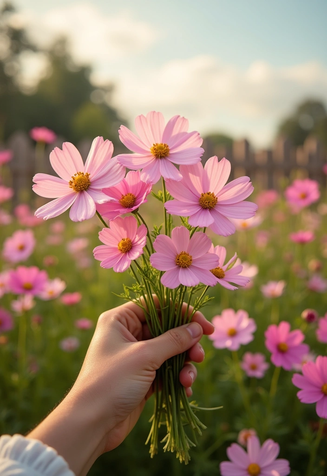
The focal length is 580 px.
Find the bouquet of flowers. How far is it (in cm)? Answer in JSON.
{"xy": [156, 247], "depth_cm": 51.9}
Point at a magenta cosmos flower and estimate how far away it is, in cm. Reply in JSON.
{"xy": [77, 180], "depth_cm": 53.5}
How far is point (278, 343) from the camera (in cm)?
75.1
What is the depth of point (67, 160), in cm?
55.8
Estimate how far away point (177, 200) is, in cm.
52.4
